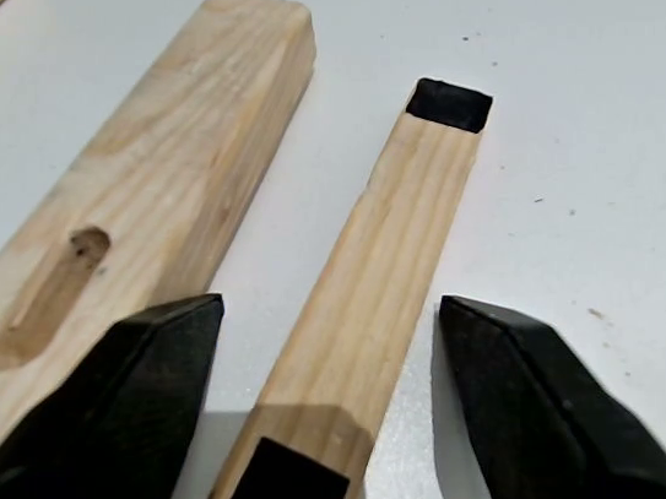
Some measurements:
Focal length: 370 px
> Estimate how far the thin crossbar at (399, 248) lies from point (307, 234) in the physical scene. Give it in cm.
Approximately 2.7 centimetres.
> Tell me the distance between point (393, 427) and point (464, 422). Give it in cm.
~1.7 centimetres
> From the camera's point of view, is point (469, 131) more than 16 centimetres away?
no
